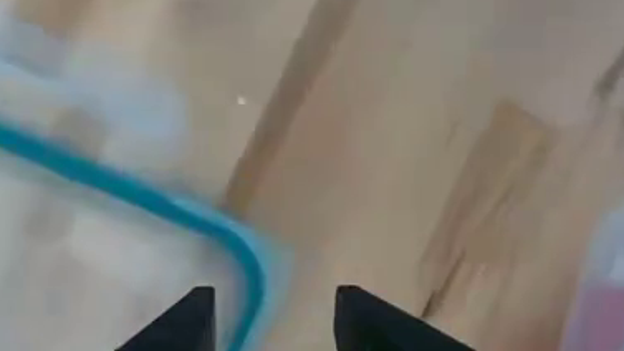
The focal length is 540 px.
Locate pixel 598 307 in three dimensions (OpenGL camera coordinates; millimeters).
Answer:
(93, -44, -187)

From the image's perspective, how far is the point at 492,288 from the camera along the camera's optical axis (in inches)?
7.25

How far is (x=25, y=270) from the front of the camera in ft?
0.561

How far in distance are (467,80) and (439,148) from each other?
2.2 centimetres

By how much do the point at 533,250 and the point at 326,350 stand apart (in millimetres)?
75

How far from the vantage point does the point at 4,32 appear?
0.162 metres

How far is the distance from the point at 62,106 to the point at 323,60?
0.085 metres

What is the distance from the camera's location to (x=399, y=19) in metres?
0.171

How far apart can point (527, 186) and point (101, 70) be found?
0.140m

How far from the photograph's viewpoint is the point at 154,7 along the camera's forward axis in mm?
165

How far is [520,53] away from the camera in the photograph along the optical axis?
0.575 ft

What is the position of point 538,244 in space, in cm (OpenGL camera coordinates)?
(7.2, -2.3, -18.3)

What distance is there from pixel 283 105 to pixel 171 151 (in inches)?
1.53

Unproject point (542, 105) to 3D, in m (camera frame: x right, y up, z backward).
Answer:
(0.069, 0.021, -0.178)

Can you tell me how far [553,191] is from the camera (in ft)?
0.595

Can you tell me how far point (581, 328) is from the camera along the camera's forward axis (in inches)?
7.40

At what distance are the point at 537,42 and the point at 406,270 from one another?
0.080 m

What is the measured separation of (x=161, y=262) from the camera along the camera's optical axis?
6.85 inches
